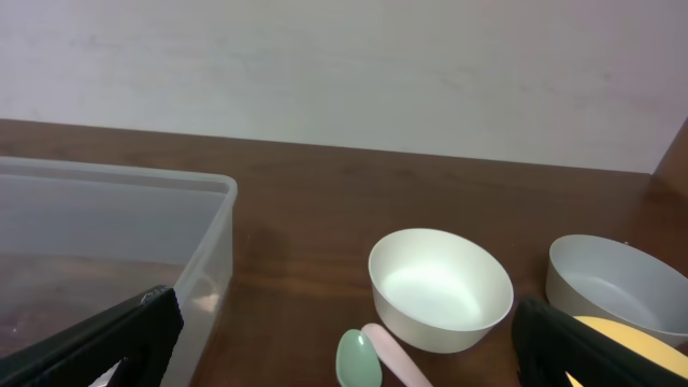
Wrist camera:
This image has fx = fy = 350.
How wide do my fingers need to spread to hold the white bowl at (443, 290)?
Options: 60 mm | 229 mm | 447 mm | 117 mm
117 mm
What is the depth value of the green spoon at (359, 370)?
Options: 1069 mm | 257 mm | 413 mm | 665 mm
257 mm
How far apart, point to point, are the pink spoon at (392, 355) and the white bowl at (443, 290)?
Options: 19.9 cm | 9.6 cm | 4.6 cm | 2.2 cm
9.6 cm
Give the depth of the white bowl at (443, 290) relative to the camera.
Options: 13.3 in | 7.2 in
13.3 in
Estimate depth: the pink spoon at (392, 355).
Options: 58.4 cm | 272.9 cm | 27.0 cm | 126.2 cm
27.0 cm
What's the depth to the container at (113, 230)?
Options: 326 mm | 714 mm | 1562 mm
326 mm
